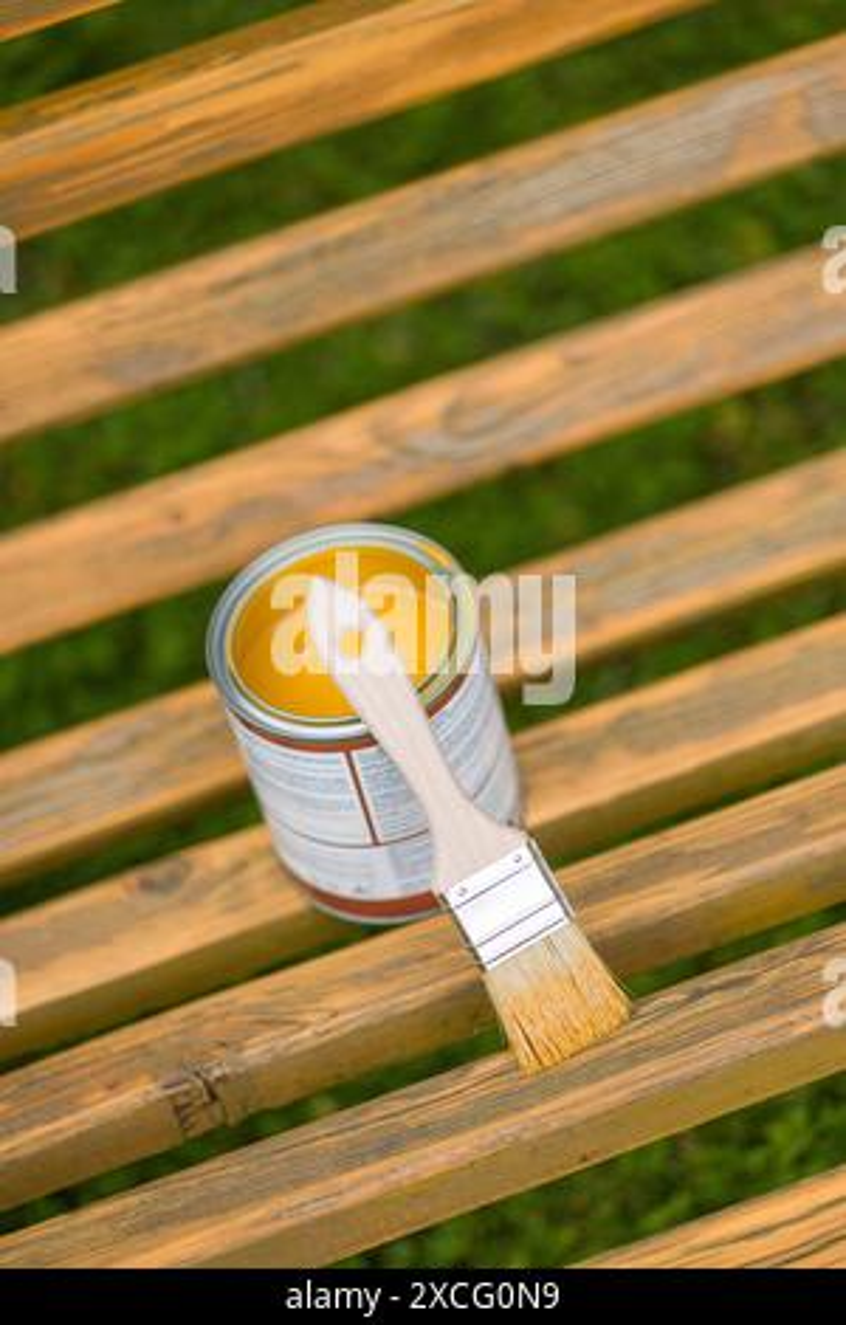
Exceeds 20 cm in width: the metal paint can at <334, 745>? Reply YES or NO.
NO
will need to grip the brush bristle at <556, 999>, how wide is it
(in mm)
44 mm
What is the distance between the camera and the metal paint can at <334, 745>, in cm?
121 cm
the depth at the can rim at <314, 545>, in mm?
1271 mm
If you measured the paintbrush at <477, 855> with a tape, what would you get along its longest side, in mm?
197 mm
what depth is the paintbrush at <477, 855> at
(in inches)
48 in
